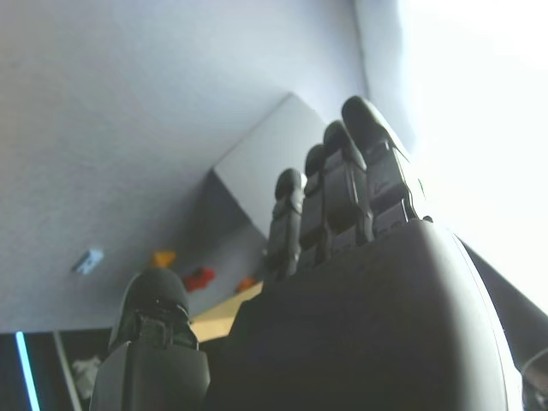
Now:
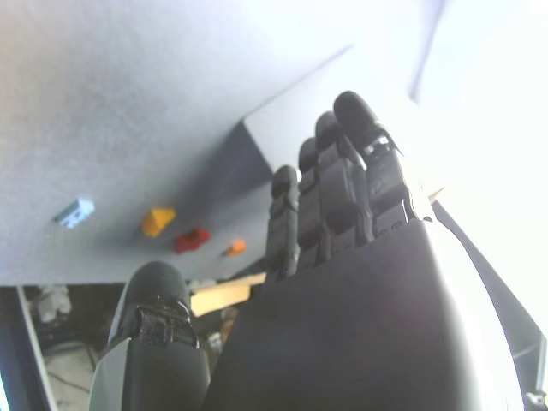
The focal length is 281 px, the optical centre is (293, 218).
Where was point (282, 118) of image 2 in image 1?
[243, 161]
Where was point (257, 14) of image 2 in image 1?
[200, 90]
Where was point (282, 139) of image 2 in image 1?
[244, 177]
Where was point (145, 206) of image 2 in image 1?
[147, 251]
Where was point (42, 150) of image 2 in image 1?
[56, 212]
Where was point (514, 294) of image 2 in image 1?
[521, 294]
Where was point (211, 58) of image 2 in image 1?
[173, 126]
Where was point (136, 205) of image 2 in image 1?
[139, 250]
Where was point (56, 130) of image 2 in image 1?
[64, 196]
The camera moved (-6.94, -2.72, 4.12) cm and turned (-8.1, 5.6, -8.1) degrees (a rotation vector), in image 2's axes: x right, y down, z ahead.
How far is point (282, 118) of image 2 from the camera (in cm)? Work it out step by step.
Match in image 1: (243, 161)
Lens distortion: small
Without the rotation = (243, 161) rotated by (8.1, -5.6, 8.1) degrees = (223, 107)
Disparity in x = 223 - 282 = -59 px
Pixels from centre = 223 - 293 = -70 px
Depth = (focal length · move right - pixels from centre · move ahead) / disparity = (281 · (-6.94) - (-70) · 4.12) / (-59) = (-1950.14 - (-288.4)) / (-59) = -1661.74 / (-59) = 28.2 cm
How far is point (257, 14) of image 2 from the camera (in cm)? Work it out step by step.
Match in image 1: (200, 90)
Lens distortion: small
Without the rotation = (200, 90) rotated by (8.1, -5.6, 8.1) degrees = (184, 16)
Disparity in x = 184 - 257 = -73 px
Pixels from centre = 184 - 293 = -109 px
Depth = (focal length · move right - pixels from centre · move ahead) / disparity = (281 · (-6.94) - (-109) · 4.12) / (-73) = (-1950.14 - (-449.08)) / (-73) = -1501.06 / (-73) = 20.6 cm
